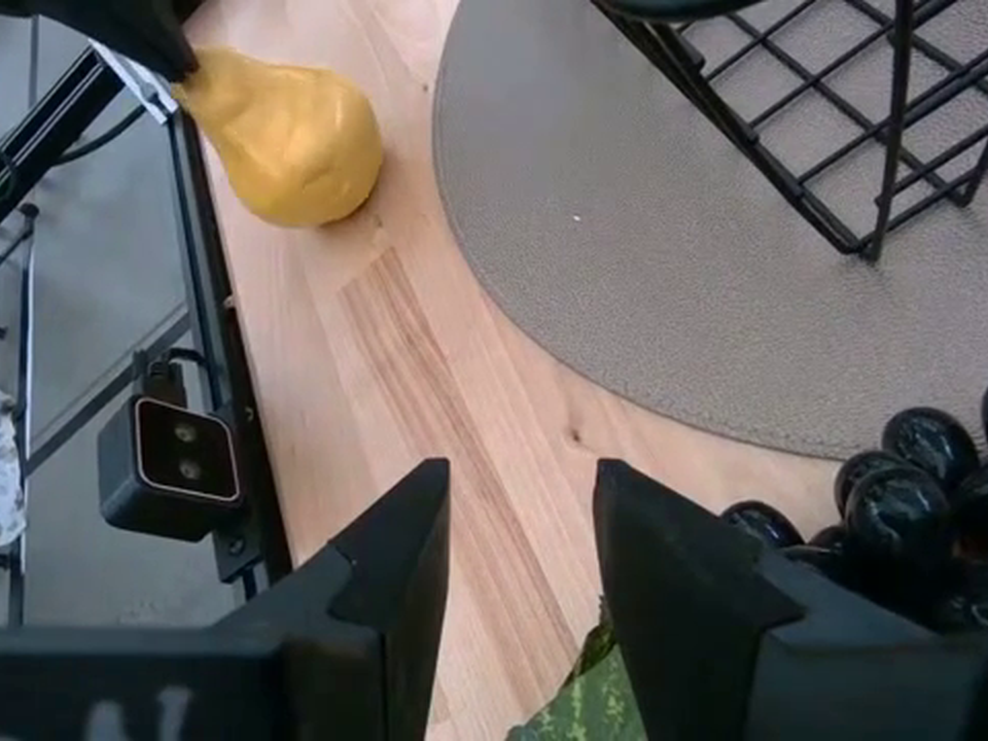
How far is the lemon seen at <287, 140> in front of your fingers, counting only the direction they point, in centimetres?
around 19.0 cm
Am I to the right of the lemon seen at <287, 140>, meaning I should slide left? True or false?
true
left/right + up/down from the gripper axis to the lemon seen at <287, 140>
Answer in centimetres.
8.4 cm left; 4.9 cm up
